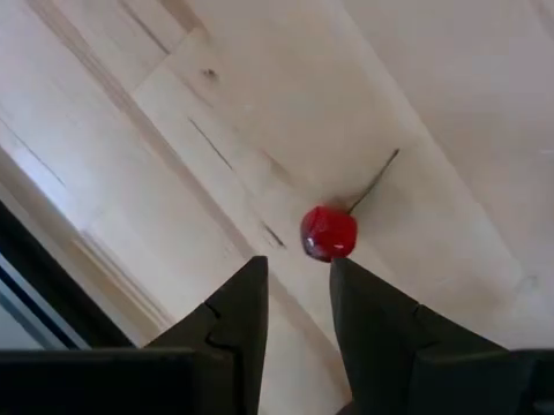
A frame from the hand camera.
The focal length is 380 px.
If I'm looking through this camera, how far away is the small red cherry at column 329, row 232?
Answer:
~5.8 in
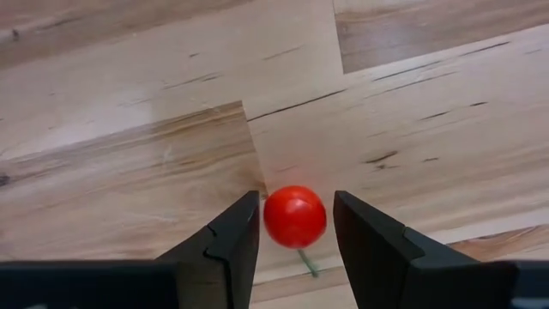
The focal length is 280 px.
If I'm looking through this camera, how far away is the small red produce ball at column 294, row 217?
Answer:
~4.2 in
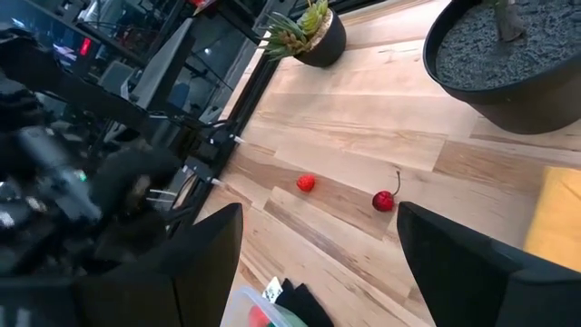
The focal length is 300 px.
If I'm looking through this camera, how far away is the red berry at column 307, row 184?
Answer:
~16.3 in
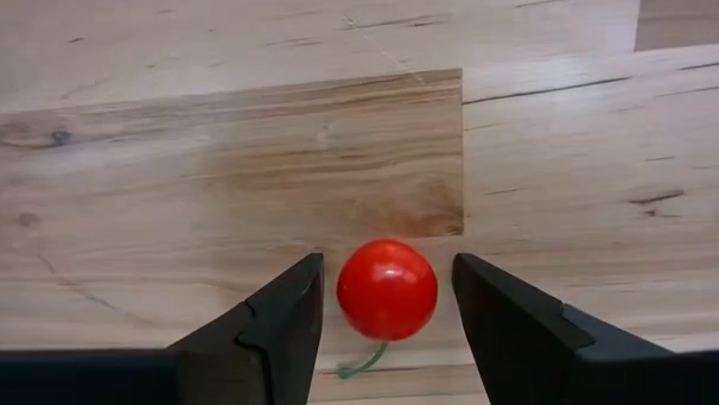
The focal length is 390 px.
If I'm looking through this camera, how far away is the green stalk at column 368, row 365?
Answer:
~4.8 in
